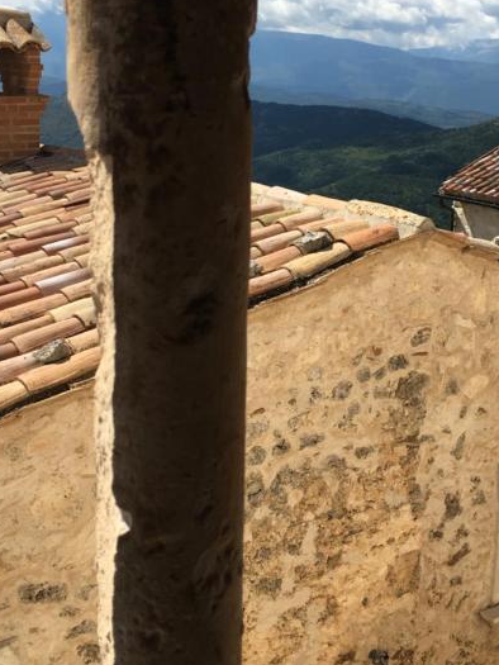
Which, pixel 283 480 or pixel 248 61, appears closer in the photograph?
pixel 248 61

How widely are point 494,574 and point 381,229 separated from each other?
2576mm

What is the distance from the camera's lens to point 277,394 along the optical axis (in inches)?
185

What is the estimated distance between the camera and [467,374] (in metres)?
5.46

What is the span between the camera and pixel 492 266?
5292 millimetres

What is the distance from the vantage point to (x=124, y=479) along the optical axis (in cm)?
163

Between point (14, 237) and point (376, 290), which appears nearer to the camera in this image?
point (376, 290)

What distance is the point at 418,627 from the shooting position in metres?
5.72

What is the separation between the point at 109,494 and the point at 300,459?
327 cm

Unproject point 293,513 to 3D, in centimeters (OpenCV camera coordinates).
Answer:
(23, 95, 494)

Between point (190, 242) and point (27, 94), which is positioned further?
point (27, 94)

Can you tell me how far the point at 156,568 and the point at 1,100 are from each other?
819 cm

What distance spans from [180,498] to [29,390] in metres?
2.31

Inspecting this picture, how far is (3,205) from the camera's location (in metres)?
7.27

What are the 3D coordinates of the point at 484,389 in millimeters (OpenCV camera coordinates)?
(1418, 343, 5580)

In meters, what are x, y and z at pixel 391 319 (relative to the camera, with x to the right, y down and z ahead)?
(0.77, -0.07, 4.99)

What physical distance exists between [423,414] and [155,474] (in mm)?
3926

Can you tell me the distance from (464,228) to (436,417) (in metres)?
11.0

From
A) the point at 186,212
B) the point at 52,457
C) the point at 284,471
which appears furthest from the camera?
the point at 284,471

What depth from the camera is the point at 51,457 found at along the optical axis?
159 inches

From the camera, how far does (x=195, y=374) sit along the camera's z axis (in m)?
1.57

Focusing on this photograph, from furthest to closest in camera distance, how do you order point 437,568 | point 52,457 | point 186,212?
point 437,568 > point 52,457 > point 186,212

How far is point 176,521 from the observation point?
1.62 meters
